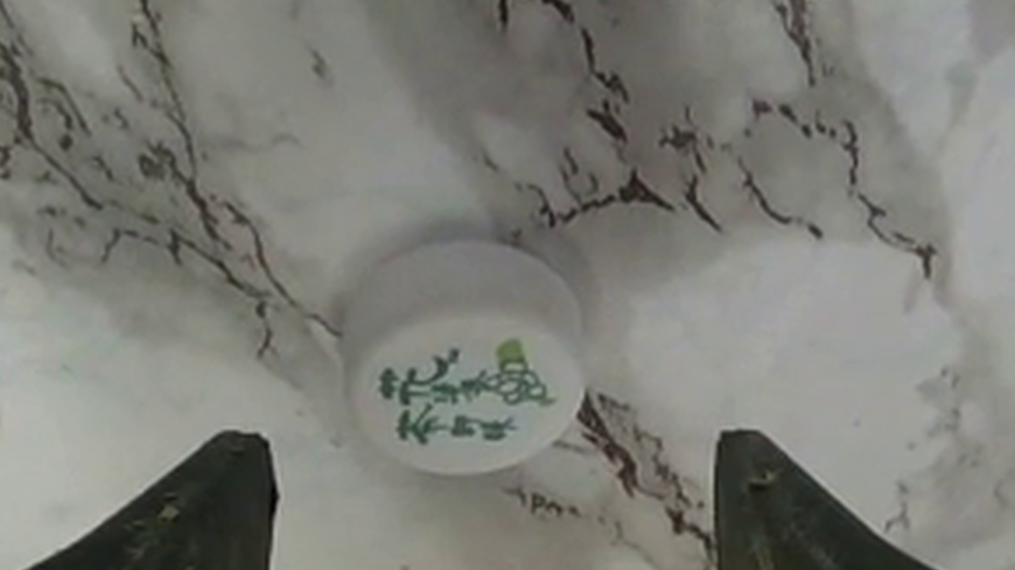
Width of the white cap at (467, 358) please. Spell it out.
three centimetres
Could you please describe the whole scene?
A short, round white object with printed characters and a small design on its top rests on a white and grey marble-patterned surface with dark brown veins. Two dark gripper fingers reach in from the bottom left and bottom right of the view.
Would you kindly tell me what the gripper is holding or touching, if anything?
Nothing; its fingers are open.
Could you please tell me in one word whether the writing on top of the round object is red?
Green
